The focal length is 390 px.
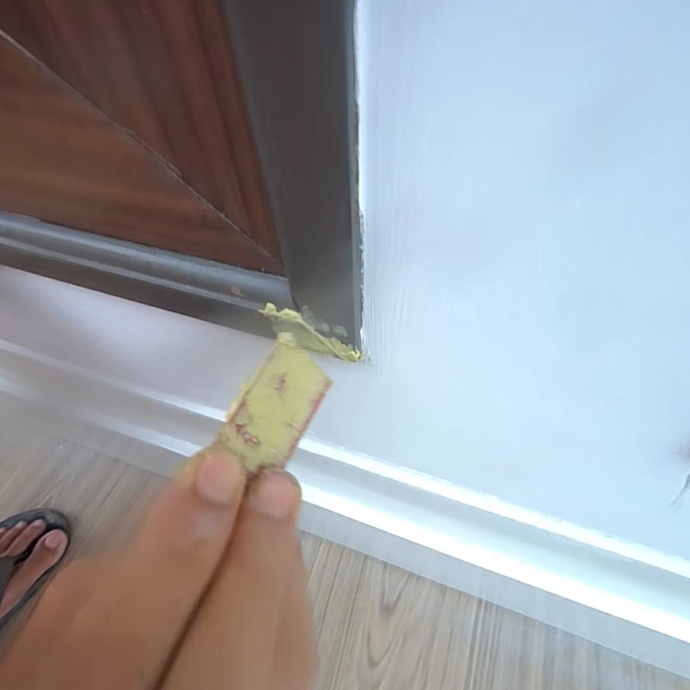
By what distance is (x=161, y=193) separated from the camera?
112mm

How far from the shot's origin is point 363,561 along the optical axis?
0.445 metres

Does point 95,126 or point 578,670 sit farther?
point 578,670

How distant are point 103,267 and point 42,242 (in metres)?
0.028

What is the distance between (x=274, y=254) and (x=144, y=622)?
93 millimetres

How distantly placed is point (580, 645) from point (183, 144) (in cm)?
54.0

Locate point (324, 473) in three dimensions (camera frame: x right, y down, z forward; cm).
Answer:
(-1.7, 10.8, 32.3)

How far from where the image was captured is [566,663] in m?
0.384

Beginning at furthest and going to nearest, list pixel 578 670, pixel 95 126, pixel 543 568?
pixel 578 670 > pixel 543 568 > pixel 95 126

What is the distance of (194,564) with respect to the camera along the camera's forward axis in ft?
0.258

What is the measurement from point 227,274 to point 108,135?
48 millimetres

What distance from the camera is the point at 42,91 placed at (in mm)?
95

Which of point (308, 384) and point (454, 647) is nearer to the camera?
point (308, 384)

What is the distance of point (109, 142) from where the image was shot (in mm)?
102

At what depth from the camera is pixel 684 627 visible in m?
0.254

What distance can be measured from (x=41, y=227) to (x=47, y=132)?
0.188 ft

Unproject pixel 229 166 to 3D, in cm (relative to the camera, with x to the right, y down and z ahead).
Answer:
(-2.8, -4.3, 9.3)

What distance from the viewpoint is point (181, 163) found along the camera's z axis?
100 mm

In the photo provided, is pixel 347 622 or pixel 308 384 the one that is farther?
pixel 347 622

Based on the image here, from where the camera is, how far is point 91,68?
0.283 ft

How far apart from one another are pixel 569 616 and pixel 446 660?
13.8 cm

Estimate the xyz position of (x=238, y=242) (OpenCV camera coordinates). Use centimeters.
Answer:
(-3.3, -3.1, 11.9)

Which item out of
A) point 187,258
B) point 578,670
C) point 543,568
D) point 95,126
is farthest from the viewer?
point 578,670
